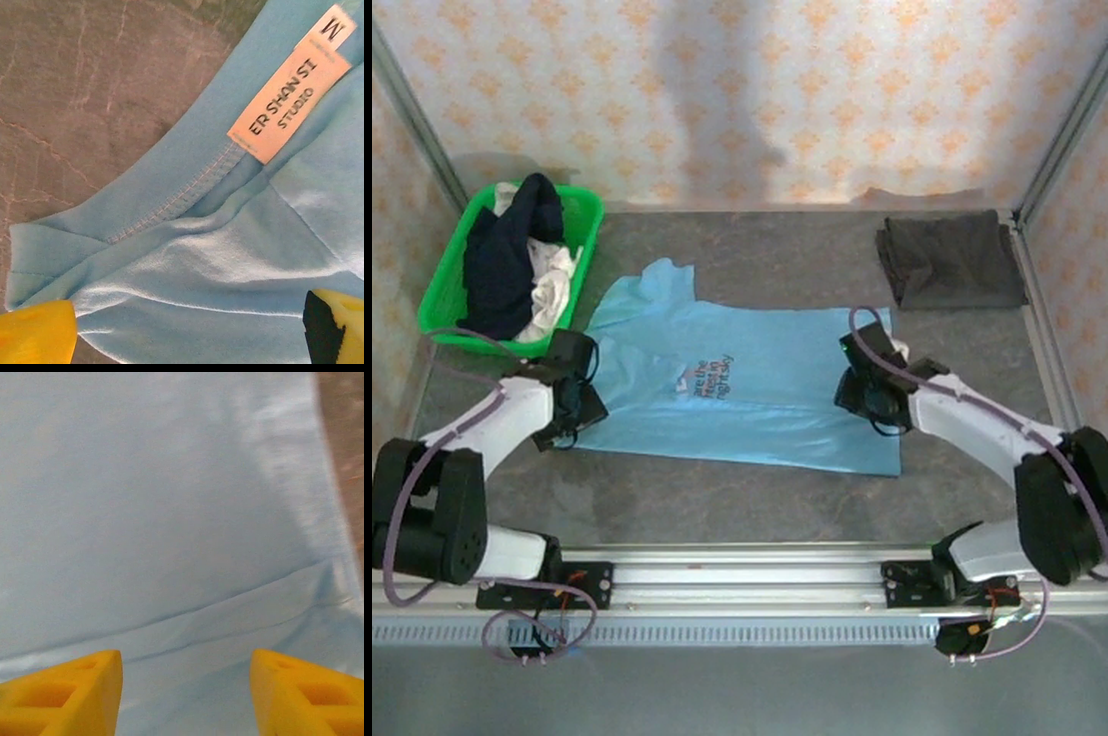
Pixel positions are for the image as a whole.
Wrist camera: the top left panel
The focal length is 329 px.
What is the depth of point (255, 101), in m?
0.107
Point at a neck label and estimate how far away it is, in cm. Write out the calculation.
Location: (288, 111)
Edges: (243, 149), (352, 23)
Size in pixels = √((352 − 243)² + (149 − 23)²) = 167 px
True size ≈ 5.3 cm
Distance from the camera = focal length × true size ÷ size in pixels = 329 × 5.3 ÷ 167 = 10.4 cm
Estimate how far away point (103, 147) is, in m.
0.111
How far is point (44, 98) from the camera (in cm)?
11.0
